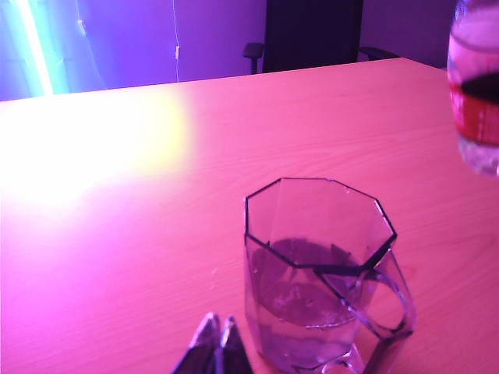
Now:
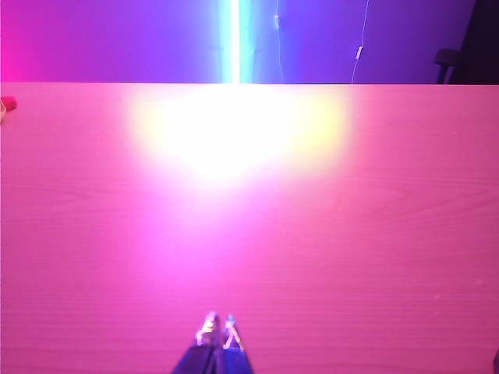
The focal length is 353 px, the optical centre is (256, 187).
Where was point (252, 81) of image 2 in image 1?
[68, 91]
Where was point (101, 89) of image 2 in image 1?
out of view
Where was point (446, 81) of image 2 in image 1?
[259, 71]
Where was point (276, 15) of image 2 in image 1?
[79, 21]
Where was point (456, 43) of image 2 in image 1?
[261, 36]
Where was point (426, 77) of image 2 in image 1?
[241, 69]
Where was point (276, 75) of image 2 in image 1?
[95, 82]
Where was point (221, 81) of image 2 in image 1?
[31, 95]
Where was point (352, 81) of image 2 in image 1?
[178, 79]
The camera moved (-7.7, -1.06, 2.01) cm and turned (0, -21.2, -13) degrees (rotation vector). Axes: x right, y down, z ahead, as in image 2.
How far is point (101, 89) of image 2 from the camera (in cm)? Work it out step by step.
Match in image 1: out of view, so can't triangulate
Estimated depth: about 64.8 cm
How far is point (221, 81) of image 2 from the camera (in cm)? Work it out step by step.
Match in image 1: (31, 95)
Lens distortion: small
Corrected for the turn = (31, 95) rotated by (0, 21.2, 13) degrees = (206, 79)
Disparity in x = 206 - 221 = -15 px
Pixels from centre = 206 - 256 = -50 px
Depth = (focal length * move right - pixels from centre * move ahead) / disparity = (353 * (-7.7) - (-50) * 2.01) / (-15) = (-2718.1 - (-100.5)) / (-15) = -2617.6 / (-15) = 174.5 cm
